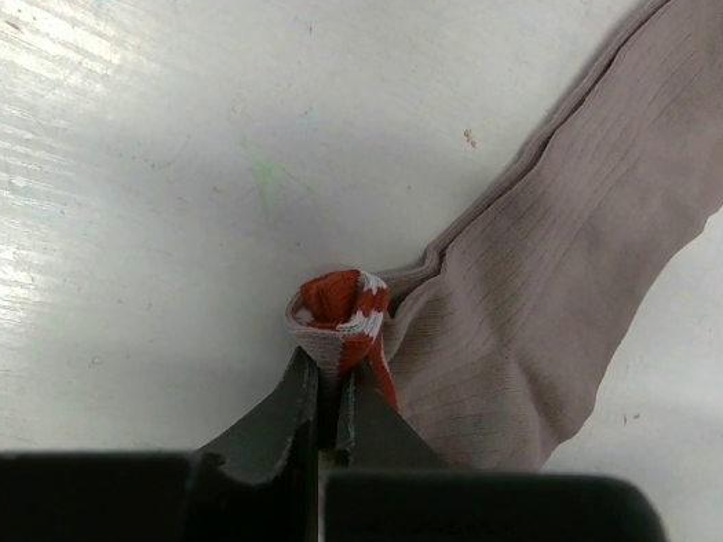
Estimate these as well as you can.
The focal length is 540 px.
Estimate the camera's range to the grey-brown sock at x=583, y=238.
18.9 cm
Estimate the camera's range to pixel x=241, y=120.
14.2 cm
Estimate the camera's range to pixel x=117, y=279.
14.0 cm
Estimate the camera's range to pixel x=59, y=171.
12.9 cm
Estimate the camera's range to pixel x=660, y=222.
20.0 cm
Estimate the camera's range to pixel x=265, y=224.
15.0 cm
